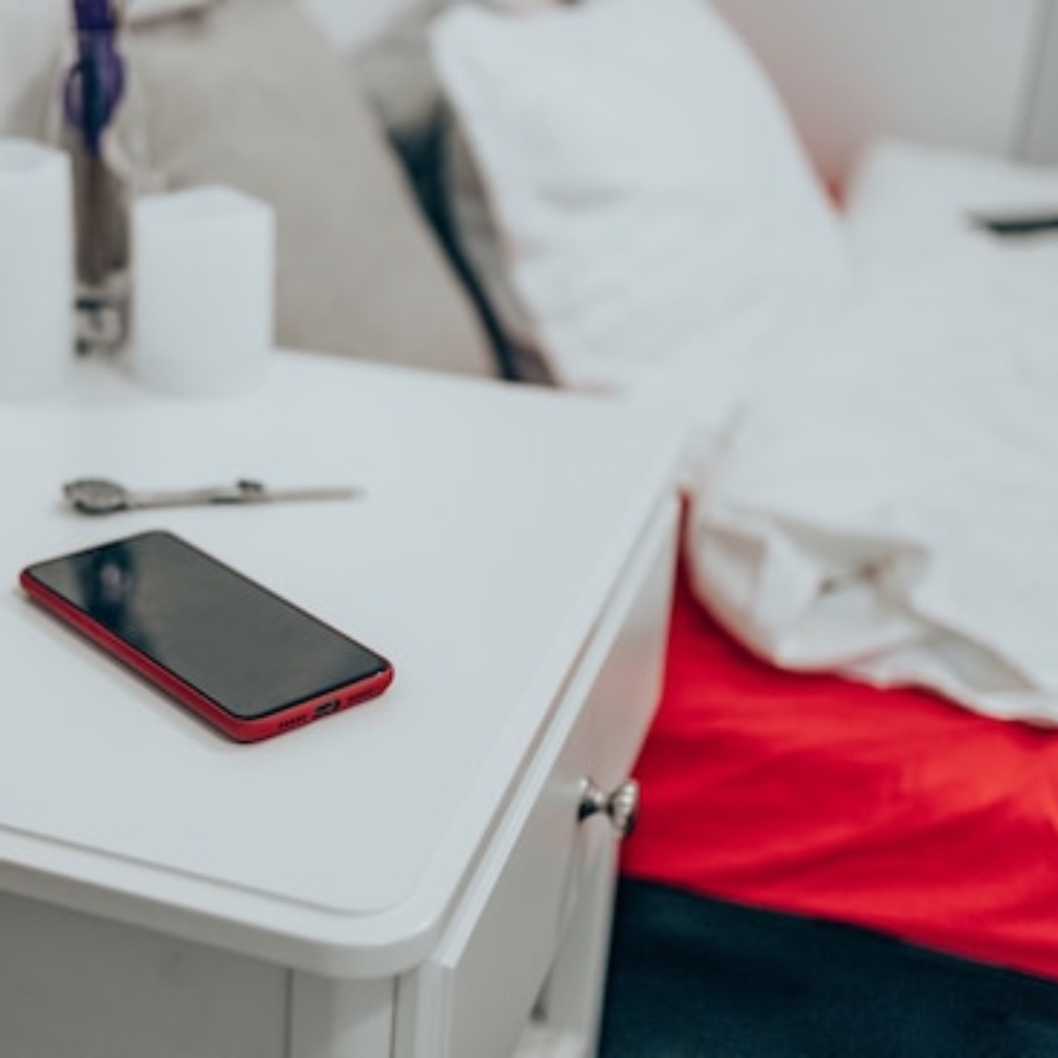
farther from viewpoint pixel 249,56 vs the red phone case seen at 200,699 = pixel 249,56
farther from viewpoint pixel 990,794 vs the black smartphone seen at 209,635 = pixel 990,794
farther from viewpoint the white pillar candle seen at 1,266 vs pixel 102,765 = white pillar candle seen at 1,266
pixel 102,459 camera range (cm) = 143.4
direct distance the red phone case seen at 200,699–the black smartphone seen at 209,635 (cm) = 5.2
